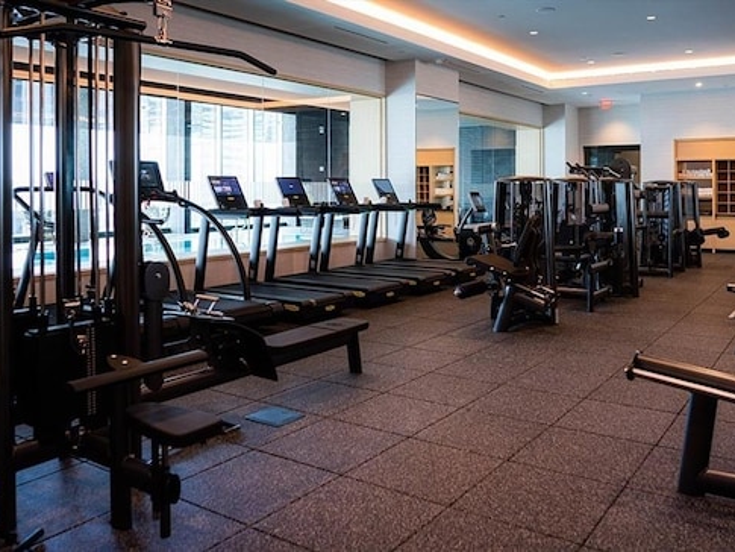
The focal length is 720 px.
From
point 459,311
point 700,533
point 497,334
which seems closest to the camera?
point 700,533

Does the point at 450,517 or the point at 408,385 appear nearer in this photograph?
the point at 450,517

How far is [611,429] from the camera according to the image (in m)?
3.63

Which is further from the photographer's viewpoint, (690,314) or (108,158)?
(690,314)

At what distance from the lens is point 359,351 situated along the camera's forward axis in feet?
16.7

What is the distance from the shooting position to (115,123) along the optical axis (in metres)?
2.82

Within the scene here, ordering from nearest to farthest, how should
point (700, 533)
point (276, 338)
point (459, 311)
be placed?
point (700, 533) < point (276, 338) < point (459, 311)

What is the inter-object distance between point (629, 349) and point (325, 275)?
12.7 ft

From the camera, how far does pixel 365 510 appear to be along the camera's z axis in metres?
2.76

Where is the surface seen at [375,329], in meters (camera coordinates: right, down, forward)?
(0.07, 0.48, 6.45)

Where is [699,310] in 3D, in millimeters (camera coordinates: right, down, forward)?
(3449, 355, 7315)

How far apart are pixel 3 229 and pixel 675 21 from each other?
896 cm

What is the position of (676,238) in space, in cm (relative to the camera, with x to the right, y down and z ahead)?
(470, -56, 1072)

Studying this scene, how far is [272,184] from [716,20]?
605cm

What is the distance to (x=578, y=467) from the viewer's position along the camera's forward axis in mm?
3138

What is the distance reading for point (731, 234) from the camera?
1345 centimetres

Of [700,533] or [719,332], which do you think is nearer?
[700,533]

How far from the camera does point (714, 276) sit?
10038mm

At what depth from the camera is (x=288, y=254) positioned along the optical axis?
8756mm

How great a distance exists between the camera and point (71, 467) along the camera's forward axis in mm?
3258

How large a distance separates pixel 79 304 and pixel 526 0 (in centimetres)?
686

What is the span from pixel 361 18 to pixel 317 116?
1.81 metres

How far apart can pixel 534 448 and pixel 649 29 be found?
797 cm
